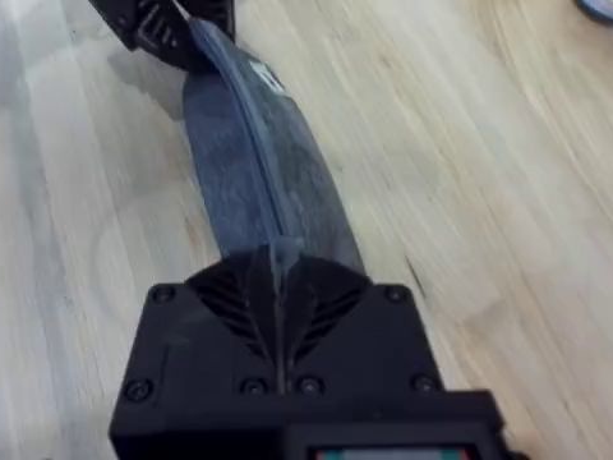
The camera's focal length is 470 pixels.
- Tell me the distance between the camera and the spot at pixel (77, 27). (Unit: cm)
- Maybe 39.8cm.
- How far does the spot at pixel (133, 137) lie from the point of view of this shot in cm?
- Maybe 36.0cm.
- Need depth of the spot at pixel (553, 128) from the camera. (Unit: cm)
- 35.4cm.
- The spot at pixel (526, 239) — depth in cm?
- I'd say 32.6cm.
